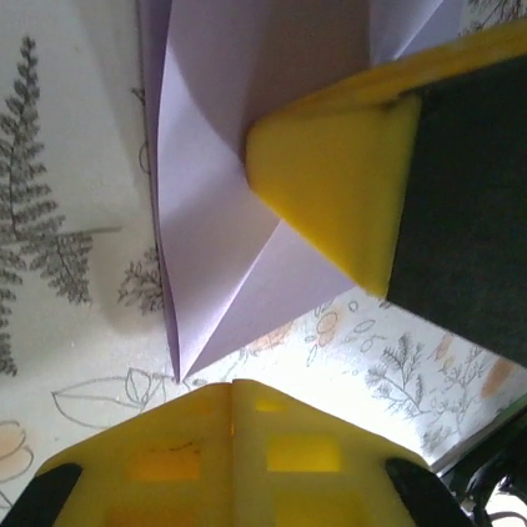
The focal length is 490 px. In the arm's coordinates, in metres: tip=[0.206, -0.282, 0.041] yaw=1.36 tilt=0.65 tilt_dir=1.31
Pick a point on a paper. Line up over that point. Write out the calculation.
Paper: at (276, 9)
Spot straight below the gripper: (160, 333)
Error right in the image ≈ 0.030 m
Error up in the image ≈ 0.068 m
Image right, in the arm's axes = (cos(yaw), sin(yaw)) = (cos(1.36), sin(1.36)) = (0.209, 0.978)
Image up, in the arm's axes = (-sin(yaw), cos(yaw)) = (-0.978, 0.209)
Move = error right × image right + error up × image up = 0.030 × (0.209, 0.978) + 0.068 × (-0.978, 0.209) = (-0.060, 0.044) m
Target = tip + move = (0.206, -0.282) + (-0.060, 0.044) = (0.146, -0.238) m
Length of the move = √((-0.060)² + 0.044²) = 0.074 m
Lined up before moving (within 0.02 m)? 0.074 ≥ 0.02, so no
